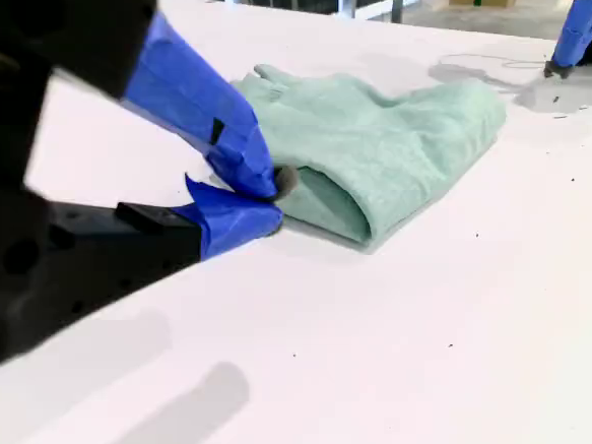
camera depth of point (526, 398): 10.2 cm
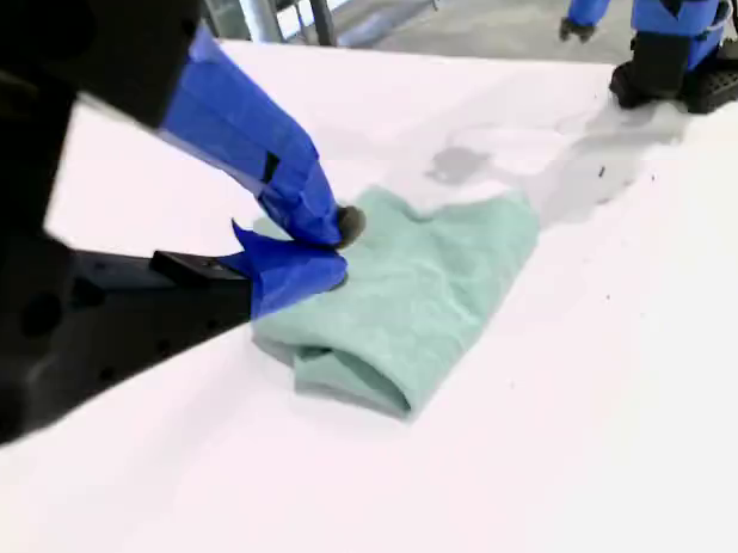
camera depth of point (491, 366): 19.3 cm
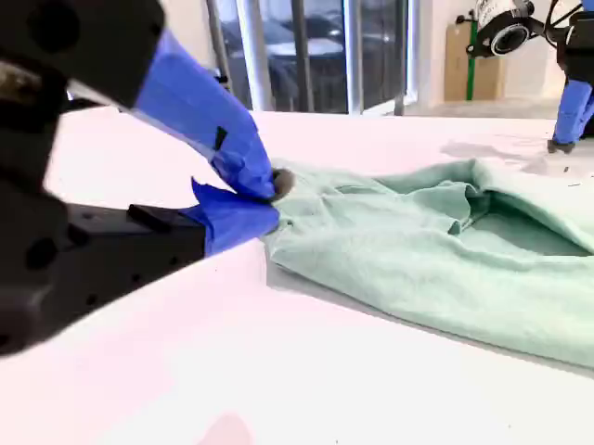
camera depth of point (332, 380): 14.4 cm
